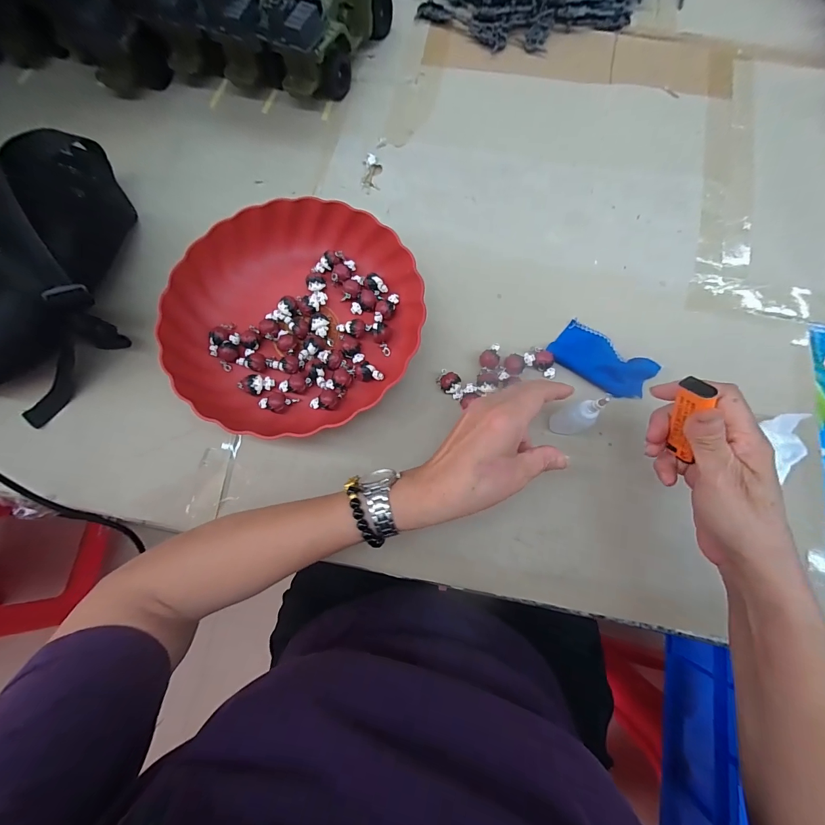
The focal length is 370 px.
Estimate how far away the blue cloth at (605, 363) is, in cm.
37.6
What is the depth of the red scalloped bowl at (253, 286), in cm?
37.5
